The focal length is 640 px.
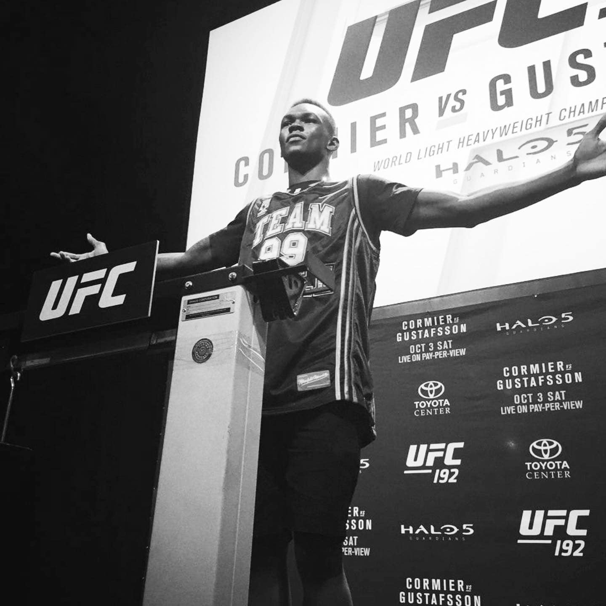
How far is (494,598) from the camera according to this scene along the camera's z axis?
1.59 meters

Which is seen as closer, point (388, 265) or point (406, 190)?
point (406, 190)

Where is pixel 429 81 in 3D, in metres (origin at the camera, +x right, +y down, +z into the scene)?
(0.44, -0.78, 2.25)

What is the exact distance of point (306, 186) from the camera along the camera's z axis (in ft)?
5.19

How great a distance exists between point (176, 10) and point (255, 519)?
2603mm

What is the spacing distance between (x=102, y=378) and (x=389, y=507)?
120cm

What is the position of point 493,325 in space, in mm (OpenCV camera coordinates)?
(560, 65, 1889)

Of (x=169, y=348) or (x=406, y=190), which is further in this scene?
(x=169, y=348)

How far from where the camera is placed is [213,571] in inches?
29.0

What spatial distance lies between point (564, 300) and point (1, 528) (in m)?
1.60

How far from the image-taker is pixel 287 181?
2.31m

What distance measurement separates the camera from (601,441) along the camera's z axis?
164 centimetres

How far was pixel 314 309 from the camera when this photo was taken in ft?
4.10

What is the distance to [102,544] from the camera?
2127mm

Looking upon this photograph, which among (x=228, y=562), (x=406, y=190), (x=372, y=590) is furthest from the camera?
(x=372, y=590)

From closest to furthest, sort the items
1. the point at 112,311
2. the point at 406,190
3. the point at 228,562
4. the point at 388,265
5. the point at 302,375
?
1. the point at 228,562
2. the point at 112,311
3. the point at 302,375
4. the point at 406,190
5. the point at 388,265

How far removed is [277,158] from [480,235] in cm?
84

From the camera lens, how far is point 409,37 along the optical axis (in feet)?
7.86

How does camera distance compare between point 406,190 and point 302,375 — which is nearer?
point 302,375

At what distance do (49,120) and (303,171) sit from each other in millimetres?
1885

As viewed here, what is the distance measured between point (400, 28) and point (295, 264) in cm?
196

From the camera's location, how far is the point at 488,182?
1977mm

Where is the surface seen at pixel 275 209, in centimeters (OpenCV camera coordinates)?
(-7, -22, 154)
